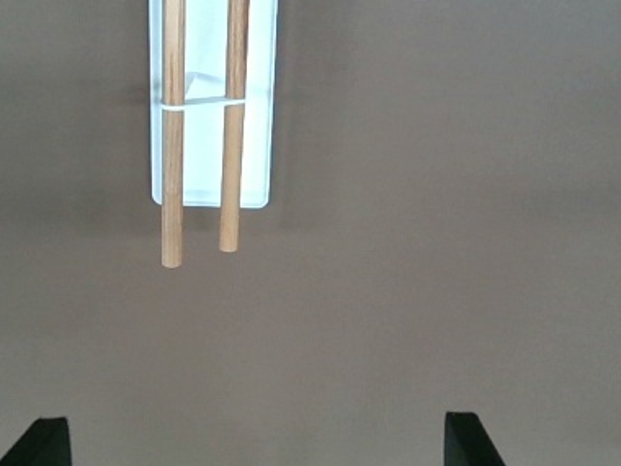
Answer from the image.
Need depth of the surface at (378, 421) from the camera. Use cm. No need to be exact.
About 70 cm.
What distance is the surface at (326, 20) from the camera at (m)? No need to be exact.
That's 0.53 m.
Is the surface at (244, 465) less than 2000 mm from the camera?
Yes
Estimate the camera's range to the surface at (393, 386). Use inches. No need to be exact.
Around 27 in.
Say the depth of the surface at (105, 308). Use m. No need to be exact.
The camera is 0.61 m from the surface at (105, 308).
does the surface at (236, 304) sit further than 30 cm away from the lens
Yes
